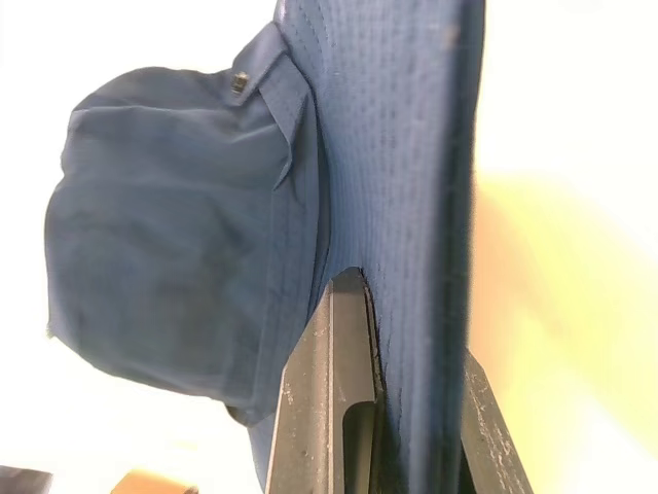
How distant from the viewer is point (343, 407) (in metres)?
0.058

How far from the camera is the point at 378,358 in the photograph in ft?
0.213

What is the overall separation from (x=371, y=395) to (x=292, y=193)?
0.300 ft

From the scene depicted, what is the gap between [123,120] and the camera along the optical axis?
174 mm

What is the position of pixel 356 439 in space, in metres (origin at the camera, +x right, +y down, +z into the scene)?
(0.004, 0.028, 0.059)

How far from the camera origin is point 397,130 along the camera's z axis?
6.2 centimetres

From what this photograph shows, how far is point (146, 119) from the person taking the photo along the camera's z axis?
17.3 cm

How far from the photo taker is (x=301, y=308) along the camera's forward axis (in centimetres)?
13.7

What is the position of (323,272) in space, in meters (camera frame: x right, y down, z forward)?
(-0.002, 0.008, 0.132)

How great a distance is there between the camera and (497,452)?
57 mm

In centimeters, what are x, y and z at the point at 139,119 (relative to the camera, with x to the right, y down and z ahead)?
(-8.2, -5.6, 17.3)

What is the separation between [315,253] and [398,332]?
77mm

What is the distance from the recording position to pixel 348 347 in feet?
0.212

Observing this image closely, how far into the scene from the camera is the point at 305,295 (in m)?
0.137

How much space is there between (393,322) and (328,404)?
0.016m

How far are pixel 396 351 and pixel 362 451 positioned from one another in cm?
1.5
